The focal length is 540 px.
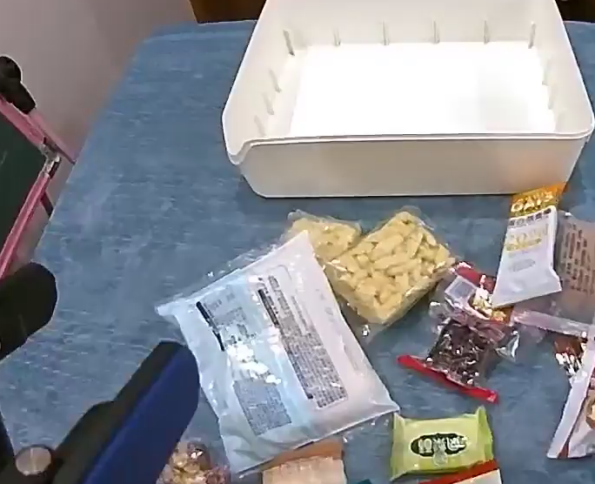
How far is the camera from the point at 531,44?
0.544 metres

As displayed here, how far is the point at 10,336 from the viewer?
4.96 inches

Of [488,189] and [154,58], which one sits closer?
[488,189]

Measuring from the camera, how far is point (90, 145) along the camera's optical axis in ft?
2.005

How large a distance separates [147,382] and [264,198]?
1.340 ft

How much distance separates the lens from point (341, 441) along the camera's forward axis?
1.186 feet

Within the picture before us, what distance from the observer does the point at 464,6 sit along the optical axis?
21.03 inches

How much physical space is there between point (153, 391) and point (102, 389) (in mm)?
374

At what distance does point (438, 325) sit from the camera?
0.383 meters

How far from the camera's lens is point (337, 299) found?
403 millimetres

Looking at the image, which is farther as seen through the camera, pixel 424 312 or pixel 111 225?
pixel 111 225

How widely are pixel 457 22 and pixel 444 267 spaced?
0.318 metres

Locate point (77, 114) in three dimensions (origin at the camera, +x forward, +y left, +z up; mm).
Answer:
(1304, 598, 315)

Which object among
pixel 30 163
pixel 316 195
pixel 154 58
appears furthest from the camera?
pixel 30 163

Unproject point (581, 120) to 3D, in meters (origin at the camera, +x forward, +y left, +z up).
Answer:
(0.393, -0.237, 0.101)

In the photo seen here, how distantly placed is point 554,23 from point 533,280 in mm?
293

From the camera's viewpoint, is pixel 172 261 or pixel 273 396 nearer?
pixel 273 396

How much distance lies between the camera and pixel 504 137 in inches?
14.94

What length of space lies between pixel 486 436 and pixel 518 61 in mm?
417

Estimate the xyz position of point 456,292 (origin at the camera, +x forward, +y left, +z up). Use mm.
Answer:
(381, -116, -38)

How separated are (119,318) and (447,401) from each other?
294mm

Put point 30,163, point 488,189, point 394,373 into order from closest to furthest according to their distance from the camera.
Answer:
point 394,373
point 488,189
point 30,163

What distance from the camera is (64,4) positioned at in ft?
3.798
